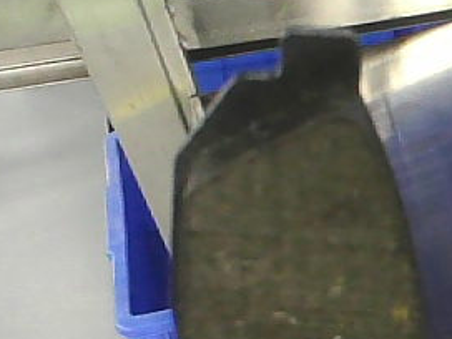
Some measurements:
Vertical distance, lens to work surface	302 millimetres
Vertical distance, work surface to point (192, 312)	222 millimetres
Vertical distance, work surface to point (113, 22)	71 millimetres
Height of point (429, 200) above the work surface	0 millimetres
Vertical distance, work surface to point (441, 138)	0 millimetres
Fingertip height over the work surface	201 millimetres
